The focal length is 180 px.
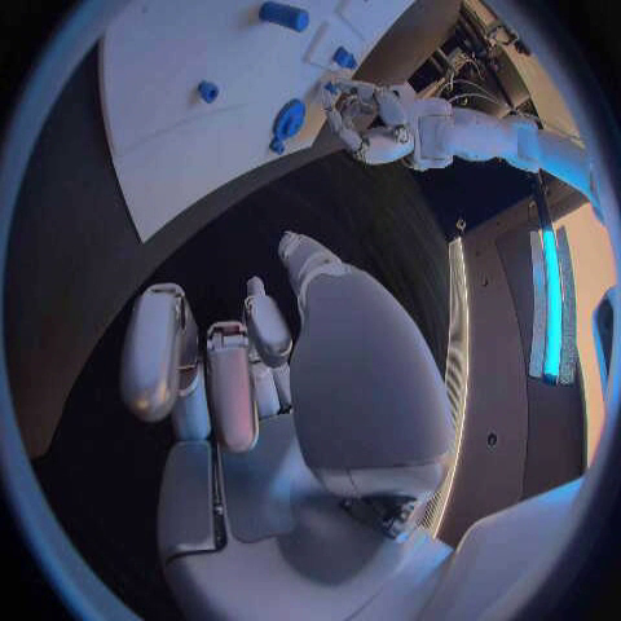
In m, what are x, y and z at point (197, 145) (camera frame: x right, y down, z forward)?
(-0.118, -0.140, 0.134)

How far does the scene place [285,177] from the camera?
0.386m

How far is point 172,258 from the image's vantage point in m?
0.229

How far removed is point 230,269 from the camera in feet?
0.999

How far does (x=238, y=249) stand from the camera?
0.314 metres

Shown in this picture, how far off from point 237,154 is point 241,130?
1.38 inches

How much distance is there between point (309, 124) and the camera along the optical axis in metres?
0.270

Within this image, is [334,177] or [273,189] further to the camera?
[334,177]

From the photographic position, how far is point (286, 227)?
39.0 cm

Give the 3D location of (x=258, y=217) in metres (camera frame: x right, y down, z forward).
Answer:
(-0.103, -0.153, 0.340)

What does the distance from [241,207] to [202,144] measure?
0.580 feet

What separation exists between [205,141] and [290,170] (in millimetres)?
298

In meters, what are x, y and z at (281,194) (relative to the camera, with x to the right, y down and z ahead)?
(-0.061, -0.217, 0.380)

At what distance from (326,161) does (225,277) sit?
442 millimetres

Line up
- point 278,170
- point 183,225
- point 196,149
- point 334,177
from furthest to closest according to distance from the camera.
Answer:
point 334,177
point 278,170
point 183,225
point 196,149

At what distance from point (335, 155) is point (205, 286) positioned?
0.546 m

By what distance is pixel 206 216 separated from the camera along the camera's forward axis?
10.19 inches

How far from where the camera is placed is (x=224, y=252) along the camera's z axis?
29.5cm

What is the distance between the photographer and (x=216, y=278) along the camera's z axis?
28.6cm

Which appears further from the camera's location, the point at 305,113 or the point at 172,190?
the point at 305,113

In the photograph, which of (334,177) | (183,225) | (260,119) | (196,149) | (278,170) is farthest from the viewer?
(334,177)

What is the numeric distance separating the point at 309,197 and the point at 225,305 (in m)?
0.321
